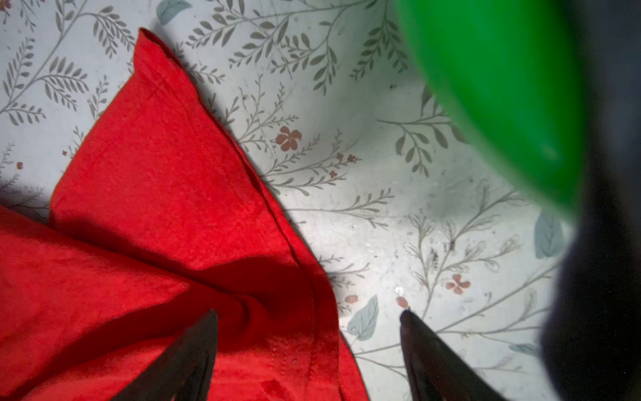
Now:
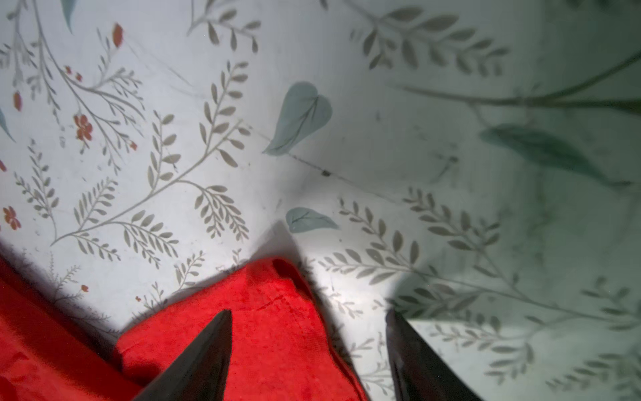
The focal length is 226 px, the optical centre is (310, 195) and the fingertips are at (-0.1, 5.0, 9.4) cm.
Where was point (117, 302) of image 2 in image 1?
[48, 167]
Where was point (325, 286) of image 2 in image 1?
[195, 63]
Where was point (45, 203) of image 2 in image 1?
out of view
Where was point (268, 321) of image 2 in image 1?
[161, 114]
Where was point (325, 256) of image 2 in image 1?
[188, 35]
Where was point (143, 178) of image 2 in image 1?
[53, 24]
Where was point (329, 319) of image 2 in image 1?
[204, 94]
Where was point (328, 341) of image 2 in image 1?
[209, 115]
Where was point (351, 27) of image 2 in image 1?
out of view
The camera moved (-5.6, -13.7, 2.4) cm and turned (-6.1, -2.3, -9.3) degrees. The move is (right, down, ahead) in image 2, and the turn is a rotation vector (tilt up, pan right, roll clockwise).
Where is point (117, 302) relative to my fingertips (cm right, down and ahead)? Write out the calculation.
Match in image 1: (48, 167)
Lens distortion: small
Corrected for the turn = (48, 167) rotated by (6.1, 2.3, 9.3) degrees = (71, 103)
Disparity in y = 103 - 302 = -199 px
Pixels from centre = 103 - 195 = -92 px
Depth = (focal length * move down - pixels from centre * move ahead) / disparity = (226 * (-13.7) - (-92) * 2.4) / (-199) = (-3096.2 - (-220.8)) / (-199) = -2875.4 / (-199) = 14.4 cm
Right of the camera ≈ -12.3 cm
Down from the camera ≈ 6.5 cm
From the fingertips = (right, down, depth) - fingertips = (-12.3, 6.5, 14.4) - (-0.1, 5.0, 9.4) = (-12.2, 1.5, 5.0) cm
Between the fingers? no
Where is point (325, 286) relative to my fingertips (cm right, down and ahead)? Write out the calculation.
Match in image 1: (195, 63)
Lens distortion: small
Corrected for the turn = (195, 63) rotated by (6.1, 2.3, 9.3) degrees = (224, 14)
Disparity in y = 14 - 286 = -272 px
Pixels from centre = 14 - 195 = -181 px
Depth = (focal length * move down - pixels from centre * move ahead) / disparity = (226 * (-13.7) - (-181) * 2.4) / (-272) = (-3096.2 - (-434.4)) / (-272) = -2661.8 / (-272) = 9.8 cm
Right of the camera ≈ 0.7 cm
Down from the camera ≈ 3.7 cm
From the fingertips = (right, down, depth) - fingertips = (0.7, 3.7, 9.8) - (-0.1, 5.0, 9.4) = (0.8, -1.3, 0.4) cm
Between the fingers? maybe
